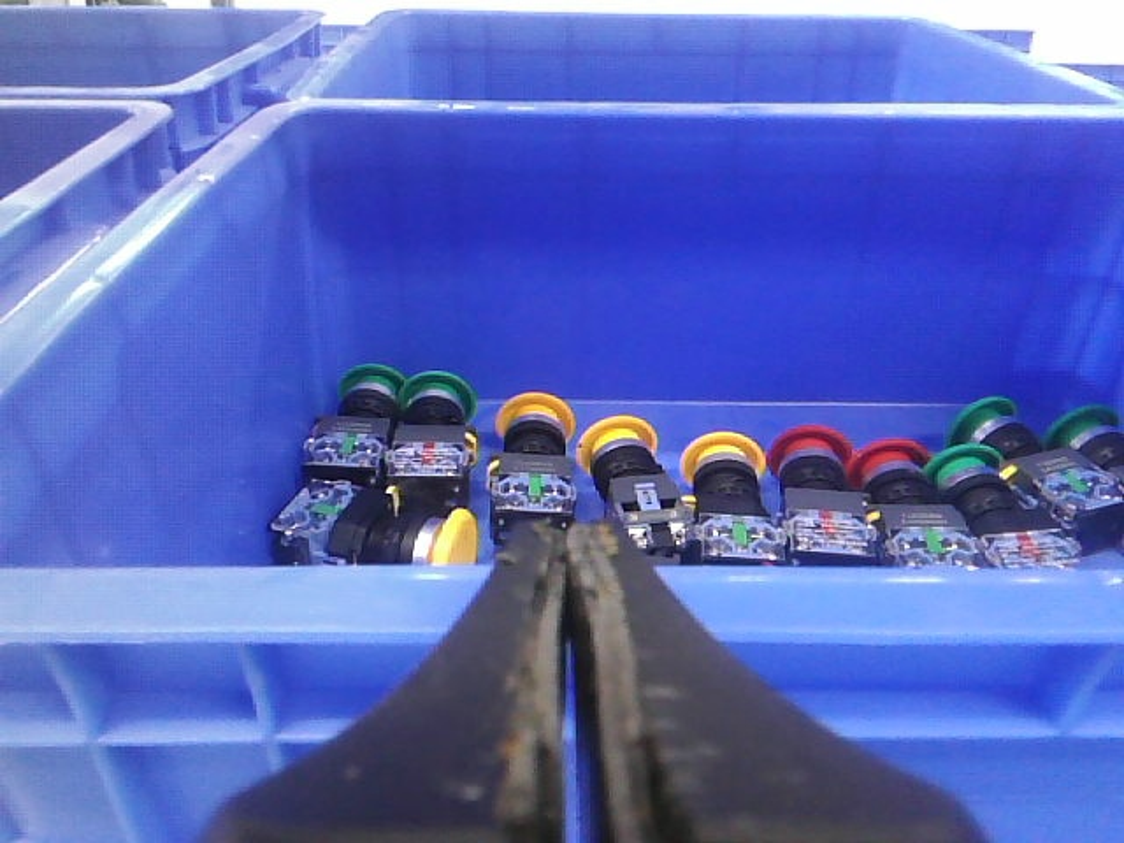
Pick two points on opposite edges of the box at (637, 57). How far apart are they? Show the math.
Physical span ≈ 41.1 cm
Edges: (331, 54), (1035, 63)
Span in pixels = √((1035 - 331)² + (63 - 54)²) = 704 px
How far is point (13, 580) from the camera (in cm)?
13.5
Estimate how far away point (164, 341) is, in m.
0.257
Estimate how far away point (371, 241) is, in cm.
41.8
